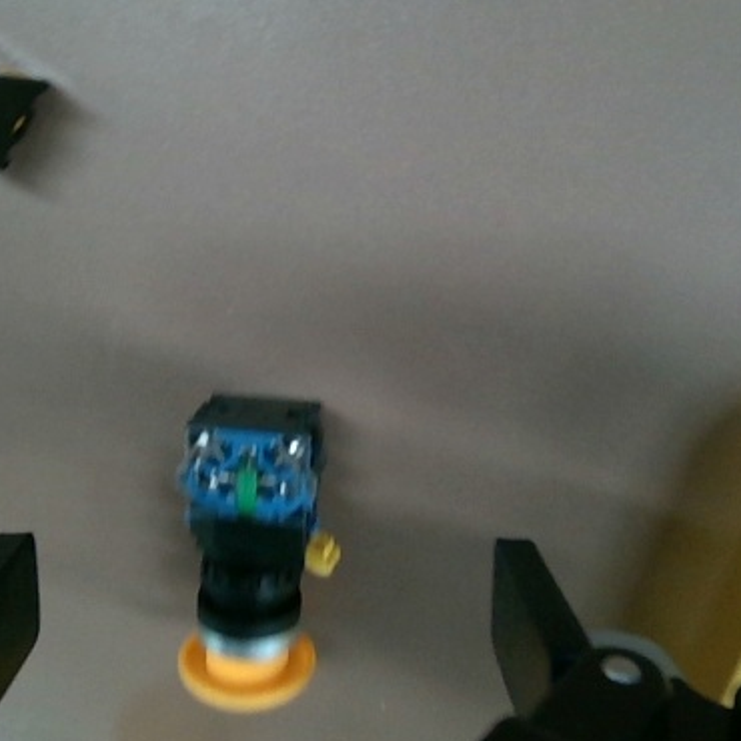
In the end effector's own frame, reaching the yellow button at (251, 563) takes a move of 8 millimeters left, 19 millimeters down and 35 millimeters forward.
